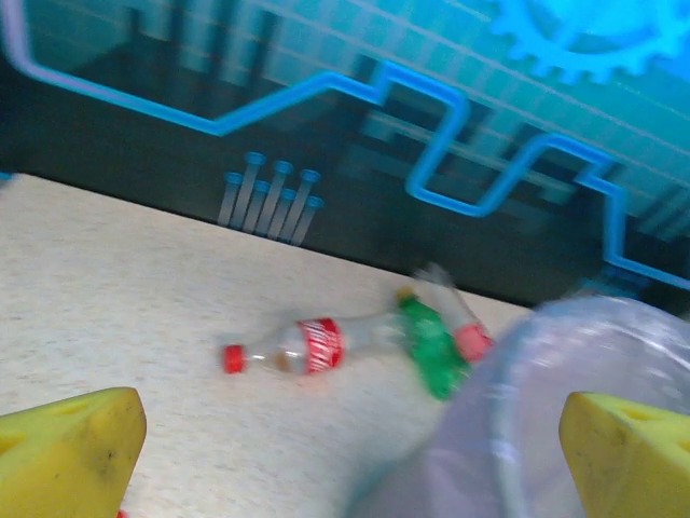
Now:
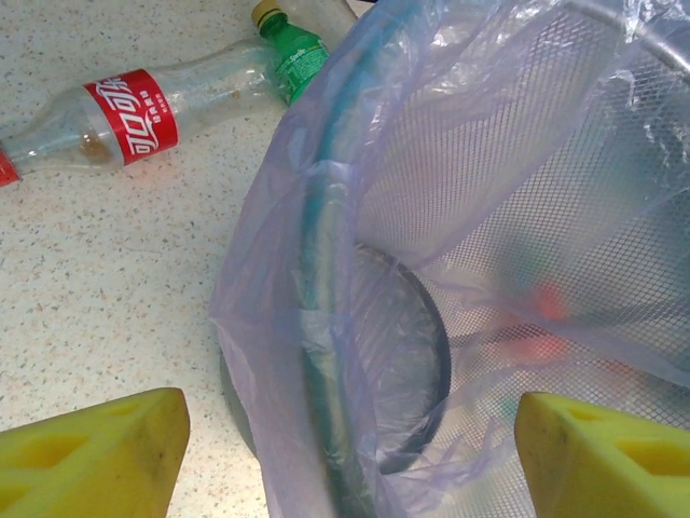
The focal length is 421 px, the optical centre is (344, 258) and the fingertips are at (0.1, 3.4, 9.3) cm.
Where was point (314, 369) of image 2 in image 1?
[502, 467]
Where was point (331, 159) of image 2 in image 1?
[501, 383]
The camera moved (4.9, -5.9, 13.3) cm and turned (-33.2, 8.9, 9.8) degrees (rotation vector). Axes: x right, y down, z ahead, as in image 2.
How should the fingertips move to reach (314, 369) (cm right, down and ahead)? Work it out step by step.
Same point in image 1: (502, 467)
Lens distortion: small
Corrected for the turn = (502, 467) rotated by (33.2, -8.9, -9.8) degrees = (429, 185)
Parallax in y = 185 − 369 = -184 px
Pixels from centre = 185 − 258 = -73 px
Depth = (focal length × move down − pixels from centre × move ahead) ÷ parallax = (421 × (-5.9) − (-73) × 13.3) ÷ (-184) = (-2483.9 − (-970.9)) ÷ (-184) = -1513 ÷ (-184) = 8.2 cm
Right of the camera = (x − centre x) × depth ÷ focal length = (314 − 344) × 8.2 ÷ 421 = -0.6 cm
Down from the camera = (y − centre y) × depth ÷ focal length = (369 − 258) × 8.2 ÷ 421 = 2.2 cm
Offset = (right, down, depth) − fingertips = (-0.6, 2.2, 8.2) − (0.1, 3.4, 9.3) = (-0.7, -1.2, -1.1) cm
Between the fingers? maybe
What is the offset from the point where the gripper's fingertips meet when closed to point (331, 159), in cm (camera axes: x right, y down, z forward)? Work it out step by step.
Same point in image 1: (501, 383)
Lens distortion: small
Corrected for the turn = (501, 383) rotated by (33.2, -8.9, -9.8) degrees = (428, 110)
Parallax in x = 428 − 331 = 97 px
Pixels from centre = 428 − 344 = 84 px
Depth = (focal length × move right − pixels from centre × move ahead) ÷ parallax = (421 × 4.9 − 84 × 13.3) ÷ 97 = (2062.9 − 1117.2) ÷ 97 = 945.7 ÷ 97 = 9.7 cm
Right of the camera = (x − centre x) × depth ÷ focal length = (331 − 344) × 9.7 ÷ 421 = -0.3 cm
Down from the camera = (y − centre y) × depth ÷ focal length = (159 − 258) × 9.7 ÷ 421 = -2.3 cm
Offset = (right, down, depth) − fingertips = (-0.3, -2.3, 9.7) − (0.1, 3.4, 9.3) = (-0.4, -5.7, 0.4) cm
Between the fingers? no
